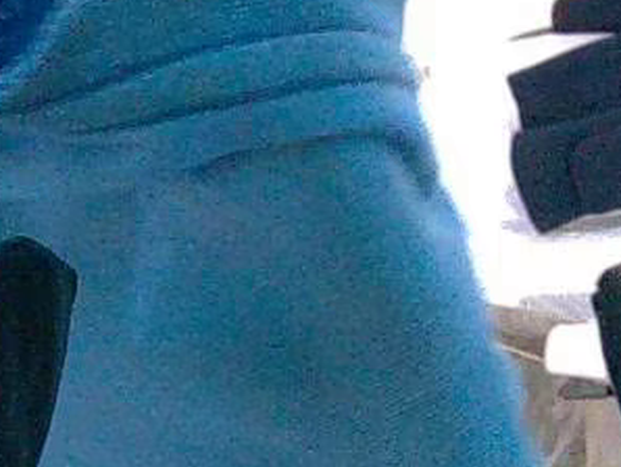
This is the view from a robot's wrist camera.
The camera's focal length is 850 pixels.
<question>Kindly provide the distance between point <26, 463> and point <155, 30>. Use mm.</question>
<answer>I'd say 51 mm.</answer>
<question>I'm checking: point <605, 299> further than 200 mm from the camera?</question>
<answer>No</answer>
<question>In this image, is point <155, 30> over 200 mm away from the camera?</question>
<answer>No</answer>
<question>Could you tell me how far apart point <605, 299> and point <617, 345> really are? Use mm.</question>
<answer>The distance is about 6 mm.</answer>
